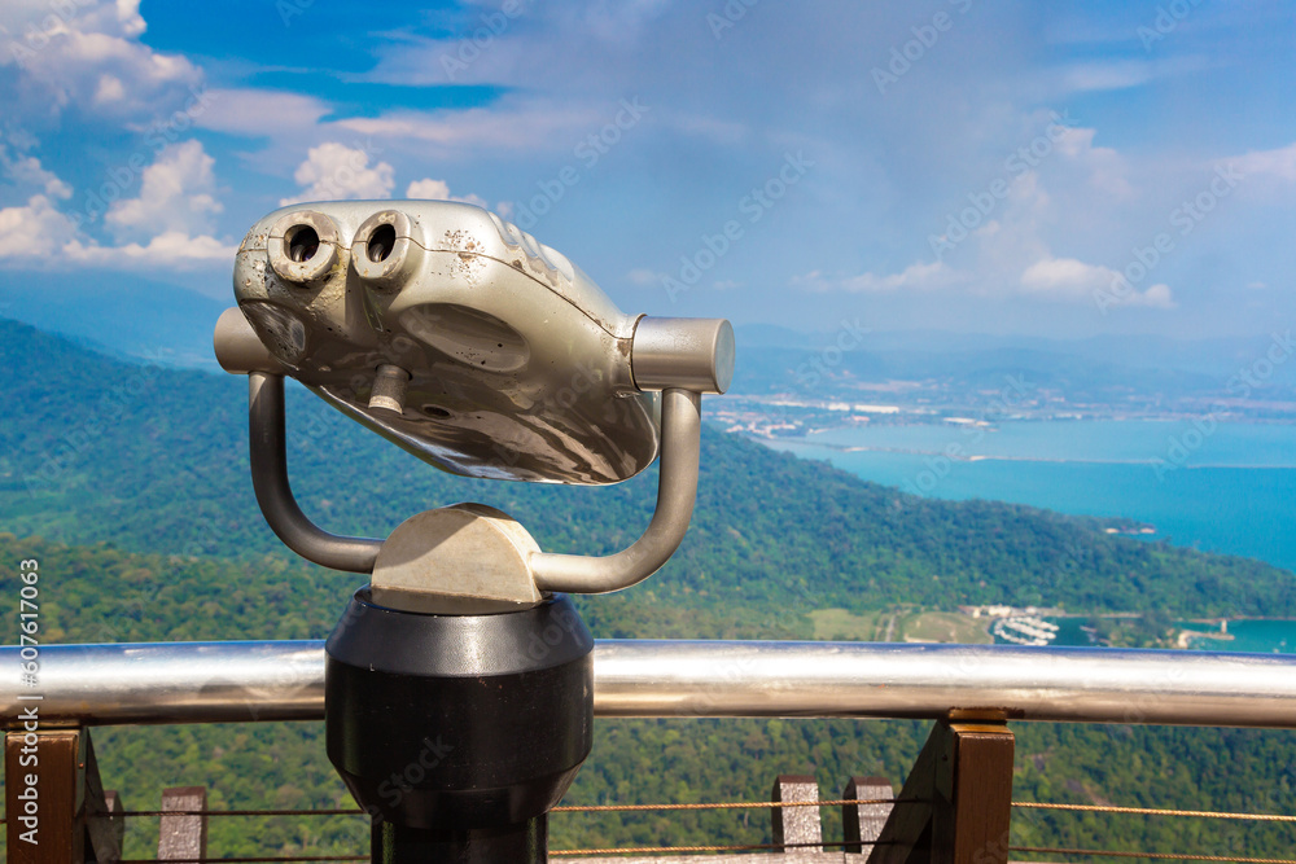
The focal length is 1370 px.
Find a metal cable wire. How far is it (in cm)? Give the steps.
Location: (556, 811)
Edges: (128, 811), (893, 798)
Apparent size = √((893 − 128)² + (811 − 798)²) = 765 px
Real size ≈ 100.0 cm
Distance = focal length × real size / apparent size = 1370 × 100.0 / 765 = 179.1 cm
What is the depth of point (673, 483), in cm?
168.6
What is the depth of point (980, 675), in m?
1.92
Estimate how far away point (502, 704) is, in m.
1.63
